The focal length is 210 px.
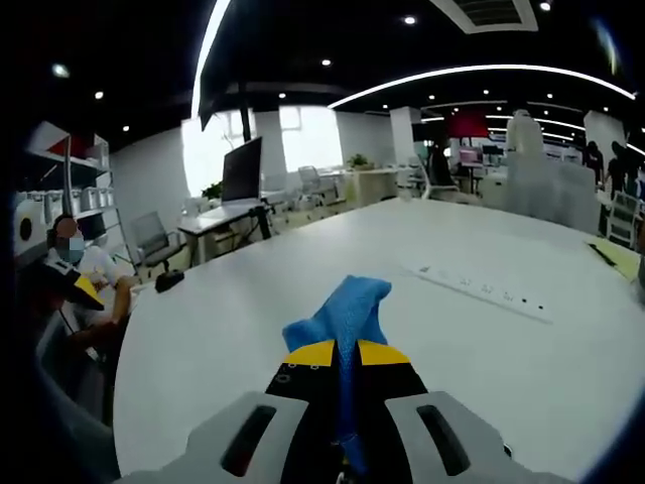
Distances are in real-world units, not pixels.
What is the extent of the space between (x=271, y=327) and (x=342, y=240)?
0.340 m

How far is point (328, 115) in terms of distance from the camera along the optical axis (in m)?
4.792

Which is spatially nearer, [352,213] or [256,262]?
[256,262]

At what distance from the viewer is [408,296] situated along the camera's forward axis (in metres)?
0.312

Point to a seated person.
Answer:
(121, 299)

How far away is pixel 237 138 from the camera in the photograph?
3.701 m

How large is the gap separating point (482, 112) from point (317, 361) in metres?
2.974

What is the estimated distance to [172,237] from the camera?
7.031 ft

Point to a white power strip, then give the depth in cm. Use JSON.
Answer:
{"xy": [484, 292], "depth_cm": 27.8}

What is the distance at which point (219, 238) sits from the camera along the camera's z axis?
118.84 inches

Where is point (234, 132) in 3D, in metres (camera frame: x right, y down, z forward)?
(-2.157, -2.433, 3.627)

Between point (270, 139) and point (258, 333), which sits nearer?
point (258, 333)

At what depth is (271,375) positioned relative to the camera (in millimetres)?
206

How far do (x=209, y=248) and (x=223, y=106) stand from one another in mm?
3431

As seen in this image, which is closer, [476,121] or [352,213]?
[352,213]

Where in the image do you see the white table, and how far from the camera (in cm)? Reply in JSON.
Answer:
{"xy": [253, 313], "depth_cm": 32.3}

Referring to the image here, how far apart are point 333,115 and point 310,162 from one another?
1546mm

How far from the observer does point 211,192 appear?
2268mm

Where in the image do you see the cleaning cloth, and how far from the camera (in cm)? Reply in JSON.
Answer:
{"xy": [345, 316], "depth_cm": 12.1}

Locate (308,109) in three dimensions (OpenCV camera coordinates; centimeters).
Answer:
(-69.8, -348.0, 449.5)

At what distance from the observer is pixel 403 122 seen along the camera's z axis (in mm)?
4983
